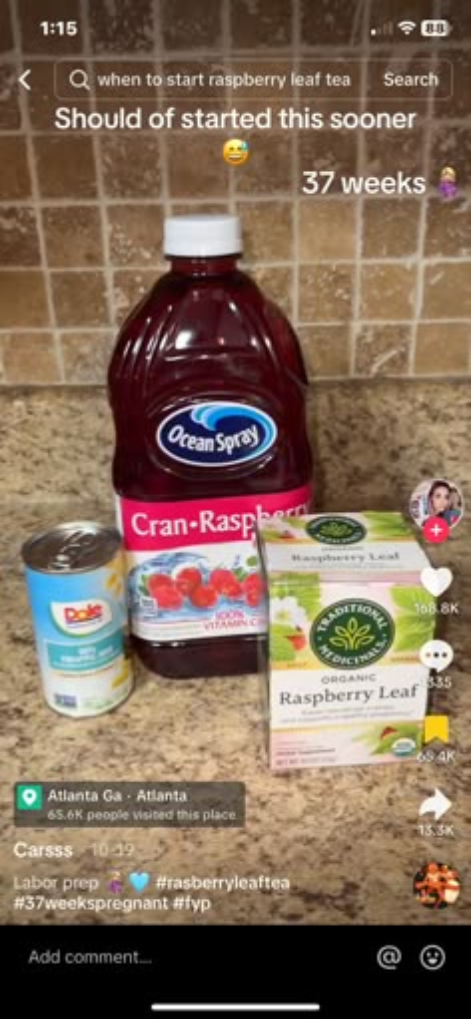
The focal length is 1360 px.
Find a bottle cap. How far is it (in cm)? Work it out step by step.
Position in the image: (202, 236)
Edges: (164, 236), (240, 236)
Apparent size = 240 - 164 = 76 px
Actual size: about 3.9 cm
Depth = focal length * actual size / apparent size = 1360 * 3.9 / 76 = 69.8 cm
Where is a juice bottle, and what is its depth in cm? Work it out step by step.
Position in the image: (204, 451)
Edges: (196, 675), (212, 216)
Apparent size = sqrt((212 - 196)^2 + (675 - 216)^2) = 459 px
Actual size: about 24.8 cm
Depth = focal length * actual size / apparent size = 1360 * 24.8 / 459 = 73.5 cm
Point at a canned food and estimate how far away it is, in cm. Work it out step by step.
Position in the image: (80, 617)
Edges: (72, 523), (90, 714)
Apparent size = sqrt((90 - 72)^2 + (714 - 523)^2) = 192 px
Actual size: about 10.1 cm
Depth = focal length * actual size / apparent size = 1360 * 10.1 / 192 = 71.5 cm
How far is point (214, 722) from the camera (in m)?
0.732
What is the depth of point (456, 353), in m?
0.811
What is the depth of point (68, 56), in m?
0.693
